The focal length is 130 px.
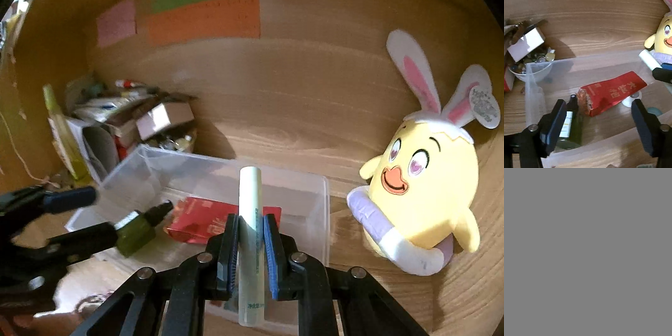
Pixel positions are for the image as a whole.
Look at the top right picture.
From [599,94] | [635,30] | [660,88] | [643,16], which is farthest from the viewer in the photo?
[635,30]

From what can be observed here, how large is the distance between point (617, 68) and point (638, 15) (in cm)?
17.3

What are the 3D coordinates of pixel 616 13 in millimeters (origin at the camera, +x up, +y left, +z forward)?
(177, -70, 298)

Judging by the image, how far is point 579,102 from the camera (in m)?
0.230

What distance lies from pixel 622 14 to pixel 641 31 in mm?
89

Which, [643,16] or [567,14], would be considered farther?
[643,16]

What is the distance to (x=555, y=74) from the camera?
246mm

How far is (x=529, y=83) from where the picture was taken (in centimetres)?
18.6

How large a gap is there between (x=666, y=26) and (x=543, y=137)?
0.357m

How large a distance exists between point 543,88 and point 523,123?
8.2cm

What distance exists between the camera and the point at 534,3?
234 mm

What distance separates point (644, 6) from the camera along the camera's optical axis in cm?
29.3

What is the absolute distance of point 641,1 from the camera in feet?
0.932

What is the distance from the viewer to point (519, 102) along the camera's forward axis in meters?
0.250

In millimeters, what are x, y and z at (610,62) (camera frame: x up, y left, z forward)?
(44, -47, 267)

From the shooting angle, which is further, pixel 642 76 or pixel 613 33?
pixel 613 33

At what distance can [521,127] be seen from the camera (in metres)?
0.210
